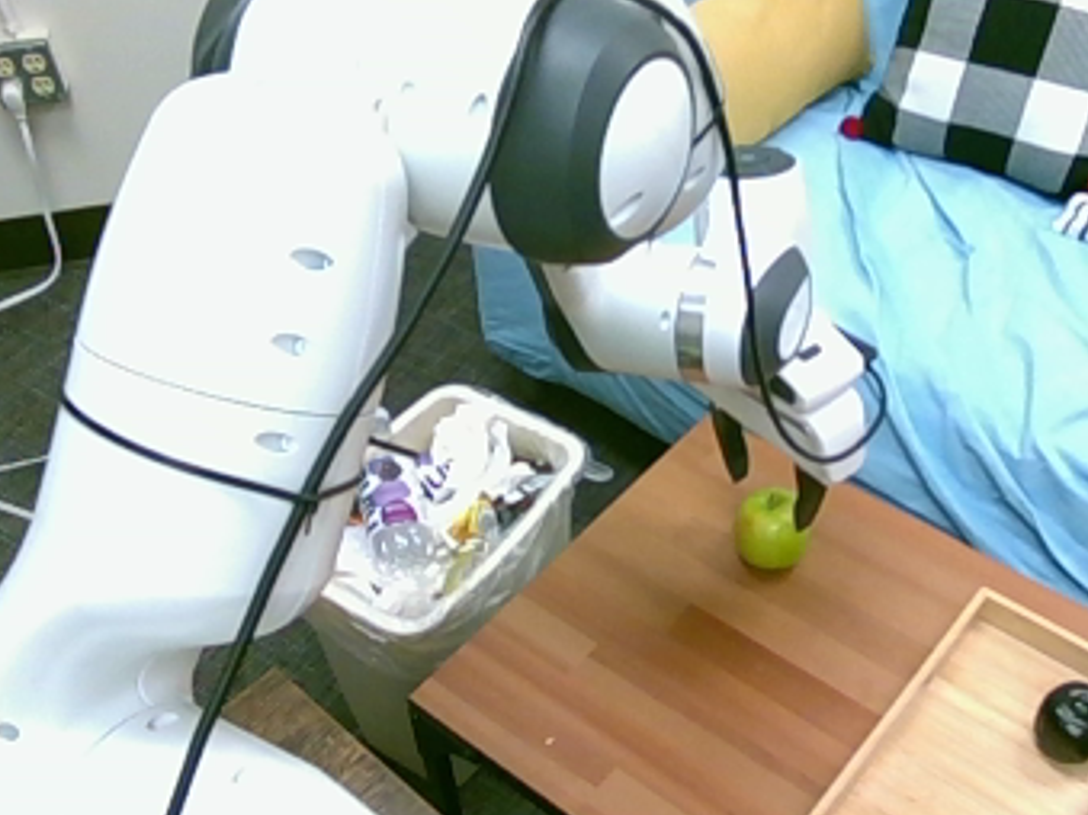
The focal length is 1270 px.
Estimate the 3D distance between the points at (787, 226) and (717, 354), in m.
0.111
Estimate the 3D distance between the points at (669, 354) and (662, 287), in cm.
4.6
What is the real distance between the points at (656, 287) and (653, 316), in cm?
2.0
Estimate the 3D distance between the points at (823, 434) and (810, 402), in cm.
3.0
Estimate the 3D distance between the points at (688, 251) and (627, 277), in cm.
4.6
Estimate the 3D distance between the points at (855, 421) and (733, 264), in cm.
19.0
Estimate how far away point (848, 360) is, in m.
0.954
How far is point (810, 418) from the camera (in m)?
0.956
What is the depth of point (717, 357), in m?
0.855
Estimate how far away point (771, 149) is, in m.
0.894
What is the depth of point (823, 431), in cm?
95.9
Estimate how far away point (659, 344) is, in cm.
86.6
